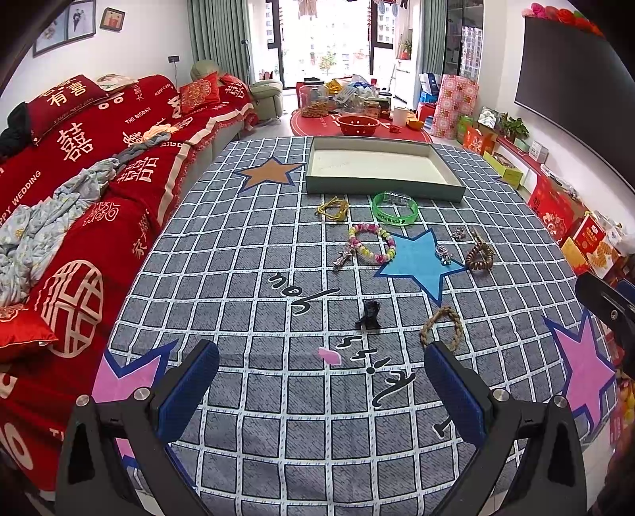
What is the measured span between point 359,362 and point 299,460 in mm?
107

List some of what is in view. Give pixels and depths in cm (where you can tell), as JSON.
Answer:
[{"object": "silver cross pendant", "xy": [342, 257], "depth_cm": 29.7}, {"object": "green translucent bangle", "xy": [395, 208]}, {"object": "black hair clip", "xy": [368, 316], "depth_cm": 24.4}, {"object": "colourful beaded bracelet", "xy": [372, 243]}, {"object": "shallow grey-green tray", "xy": [381, 186], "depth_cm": 37.8}, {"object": "small pink scrap", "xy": [330, 356], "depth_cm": 22.2}]

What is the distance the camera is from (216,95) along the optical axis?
1.595 meters

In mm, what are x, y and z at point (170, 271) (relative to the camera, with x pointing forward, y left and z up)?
(300, 212, 1)

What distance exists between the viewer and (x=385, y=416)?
0.182 m

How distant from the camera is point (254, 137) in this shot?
212.5 centimetres

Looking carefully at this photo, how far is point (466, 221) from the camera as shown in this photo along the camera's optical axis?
1.153 ft

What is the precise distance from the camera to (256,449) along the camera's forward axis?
6.42 inches

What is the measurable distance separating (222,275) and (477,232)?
0.379 meters

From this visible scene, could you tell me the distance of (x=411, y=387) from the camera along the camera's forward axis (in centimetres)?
19.8

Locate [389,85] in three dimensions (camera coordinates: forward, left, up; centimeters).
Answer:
(357.9, -133.1, 358.2)

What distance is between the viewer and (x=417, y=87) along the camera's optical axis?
2.462 metres

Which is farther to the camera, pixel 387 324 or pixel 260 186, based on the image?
pixel 260 186

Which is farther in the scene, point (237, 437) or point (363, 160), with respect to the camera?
point (363, 160)

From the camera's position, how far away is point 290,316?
0.253m

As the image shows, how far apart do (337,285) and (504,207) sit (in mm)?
408

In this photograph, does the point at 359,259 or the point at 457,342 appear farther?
the point at 359,259

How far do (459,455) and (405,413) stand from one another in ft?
0.241
